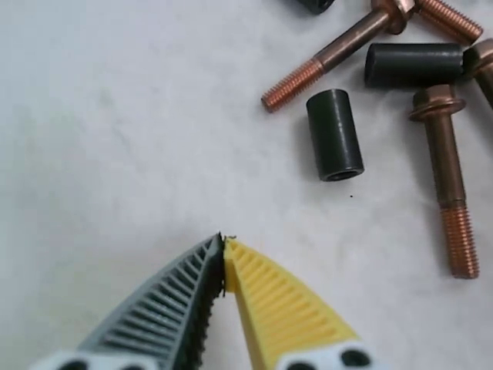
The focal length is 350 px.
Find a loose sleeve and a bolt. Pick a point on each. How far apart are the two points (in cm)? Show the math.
Loose sleeve: at (335, 135), depth ≈ 14.0 cm
Bolt: at (447, 186), depth ≈ 13.7 cm
Difference in the image plane ≈ 4.7 cm
Depth difference = 14.0 - 13.7 = 0.3 cm
Total distance = √(difference in the image plane² + depth difference²) = √(4.7² + 0.3²) = 4.7 cm
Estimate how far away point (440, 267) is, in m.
0.137
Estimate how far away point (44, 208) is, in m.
0.170
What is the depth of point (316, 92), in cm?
16.2
